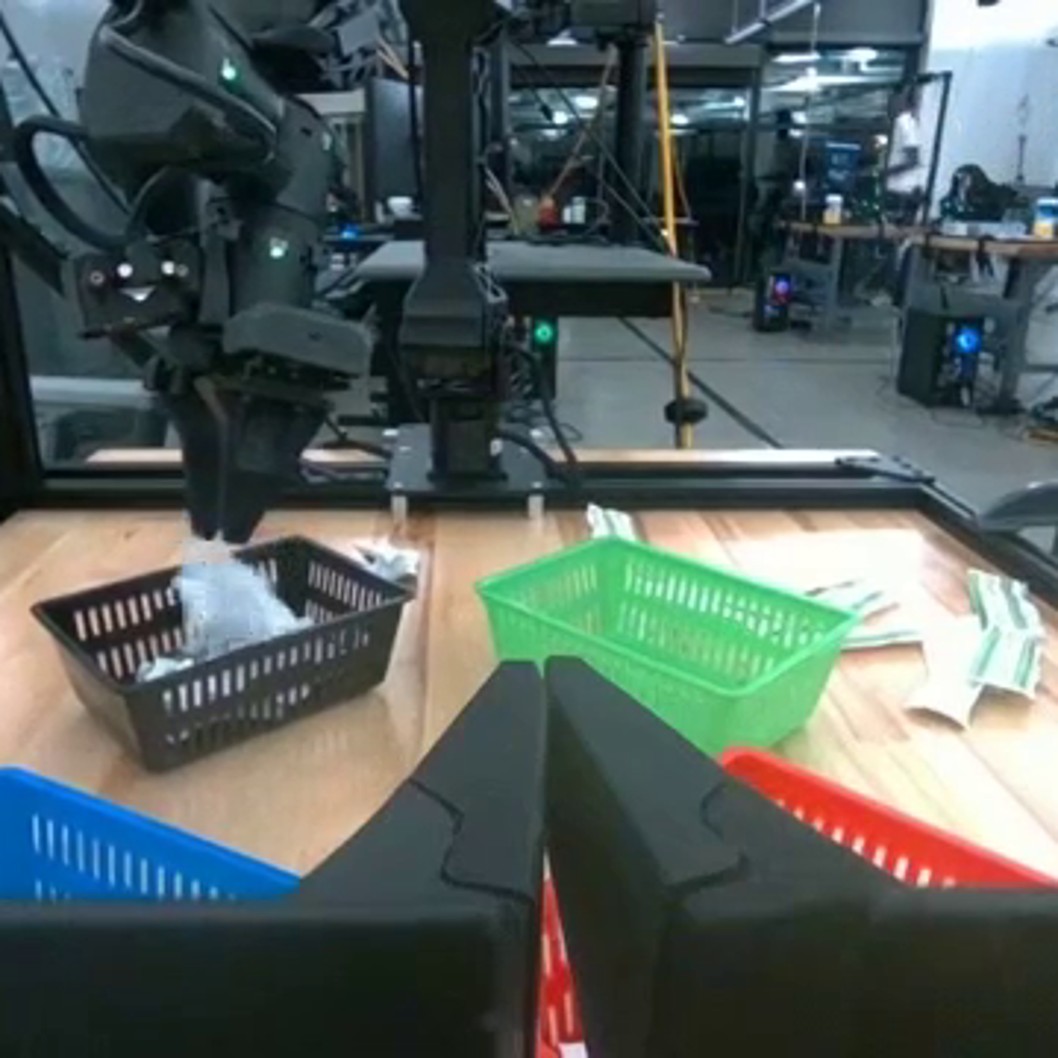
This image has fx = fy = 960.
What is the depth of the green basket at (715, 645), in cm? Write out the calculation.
Real size ≈ 17.1 cm
Opposite edges: (480, 585), (818, 695)
Apparent size = √((818 − 480)² + (695 − 585)²) = 355 px
Distance from the camera = focal length × real size ÷ apparent size = 960 × 17.1 ÷ 355 = 46.2 cm
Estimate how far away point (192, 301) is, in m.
0.42
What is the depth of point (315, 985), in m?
0.04
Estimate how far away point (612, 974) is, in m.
0.08
